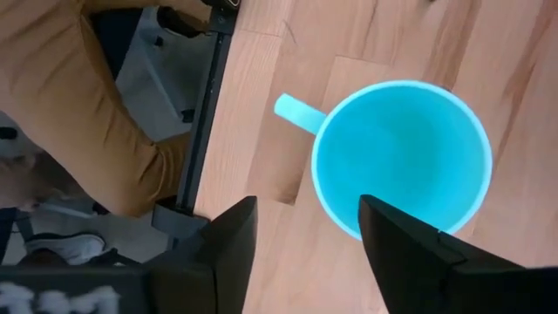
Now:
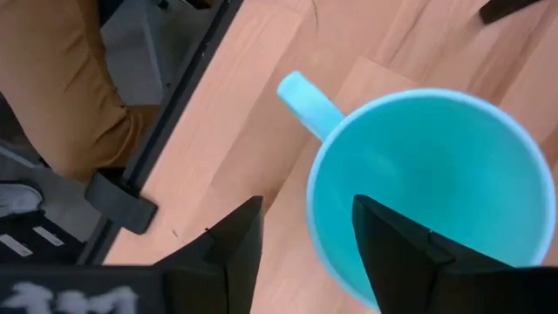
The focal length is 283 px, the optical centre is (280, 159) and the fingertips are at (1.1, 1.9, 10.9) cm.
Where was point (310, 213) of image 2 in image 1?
[322, 199]
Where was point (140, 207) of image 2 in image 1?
[197, 223]
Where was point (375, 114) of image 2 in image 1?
[351, 108]
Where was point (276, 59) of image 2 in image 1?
[270, 80]
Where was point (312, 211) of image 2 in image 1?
[323, 197]
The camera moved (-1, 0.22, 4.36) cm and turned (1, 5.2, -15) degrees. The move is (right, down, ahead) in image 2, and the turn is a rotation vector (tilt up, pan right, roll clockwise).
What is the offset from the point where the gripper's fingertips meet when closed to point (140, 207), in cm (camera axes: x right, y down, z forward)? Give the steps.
In image 1: (197, 223)
Lens distortion: small, but the shift is too small to rely on once the turn is undone
Estimated depth ≈ 20.9 cm
Right of the camera = (x − centre x) × depth / focal length = (140 − 280) × 20.9 / 283 = -10.3 cm
Down from the camera = (y − centre y) × depth / focal length = (207 − 159) × 20.9 / 283 = 3.5 cm
From the fingertips = (right, down, depth) − fingertips = (-10.3, 3.5, 20.9) − (1.1, 1.9, 10.9) = (-11.4, 1.6, 10.0) cm
Is that point where the fingertips would close? no
